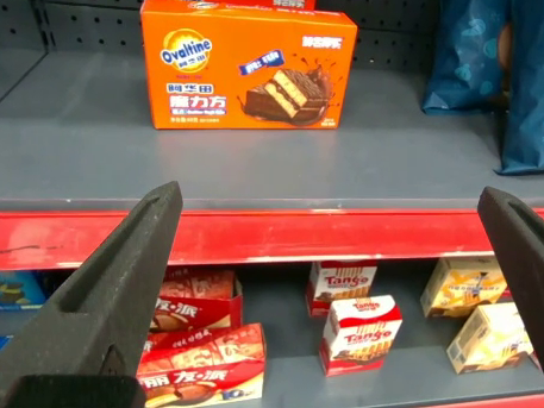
Estimate the true distance between the surface at [14, 207] and the surface at [232, 163].
Approximately 6.0 inches.
Estimate the true distance between the surface at [16, 48] and the surface at [512, 388].
Approximately 33.4 inches.
Estimate the true distance between the surface at [343, 22] and the surface at [29, 264].
Approximately 11.9 inches.
The surface at [512, 388] farther than the surface at [232, 163] by?
Approximately 10.4 inches.
Checking: how far is the surface at [29, 264] from my camera right now?
Approximately 10.7 inches.
